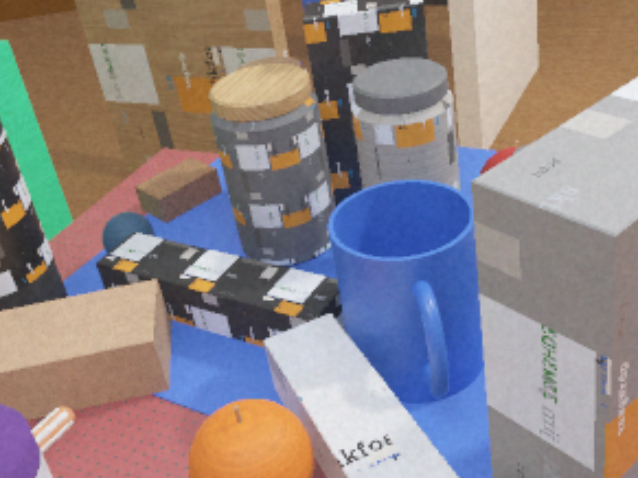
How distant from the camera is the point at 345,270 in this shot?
473 mm

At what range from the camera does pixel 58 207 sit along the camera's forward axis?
1.006 metres

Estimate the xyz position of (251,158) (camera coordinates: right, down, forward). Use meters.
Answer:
(-0.049, -0.058, 0.588)

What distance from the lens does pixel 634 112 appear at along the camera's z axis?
0.335 m

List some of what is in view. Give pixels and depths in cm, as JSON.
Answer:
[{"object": "box", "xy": [66, 349], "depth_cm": 52.9}, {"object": "jar", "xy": [275, 163], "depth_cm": 58.8}]

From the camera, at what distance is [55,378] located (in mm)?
529

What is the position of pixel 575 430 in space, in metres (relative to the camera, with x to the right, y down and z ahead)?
(0.103, 0.076, 0.333)

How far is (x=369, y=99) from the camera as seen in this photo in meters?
0.525

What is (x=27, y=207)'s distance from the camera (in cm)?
59.8

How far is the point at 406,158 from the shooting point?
1.761 feet

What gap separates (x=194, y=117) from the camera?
193.2 centimetres
